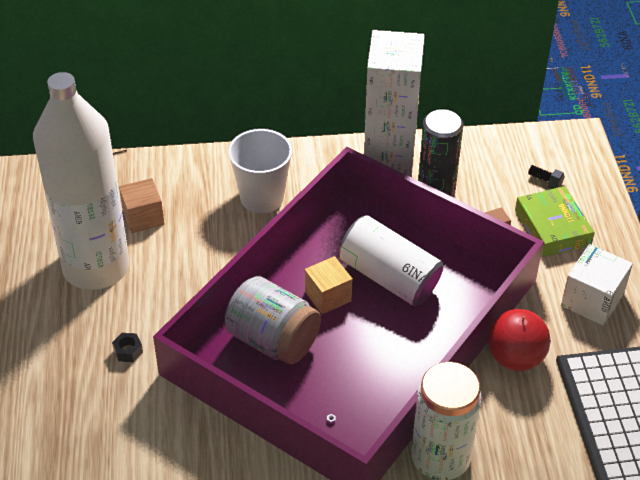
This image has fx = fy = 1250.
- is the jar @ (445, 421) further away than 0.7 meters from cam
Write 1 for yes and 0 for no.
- 1
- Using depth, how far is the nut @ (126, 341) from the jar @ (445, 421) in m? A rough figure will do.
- About 0.4 meters apart.
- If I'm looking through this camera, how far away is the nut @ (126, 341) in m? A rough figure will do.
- 1.5 meters, roughly.
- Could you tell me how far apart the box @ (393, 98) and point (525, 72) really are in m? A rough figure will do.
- It comes to 0.6 meters.
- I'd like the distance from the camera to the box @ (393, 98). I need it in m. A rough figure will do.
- Approximately 1.6 meters.
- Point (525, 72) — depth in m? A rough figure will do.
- Depth: 2.2 meters.
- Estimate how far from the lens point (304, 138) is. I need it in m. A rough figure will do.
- Estimated at 1.8 meters.
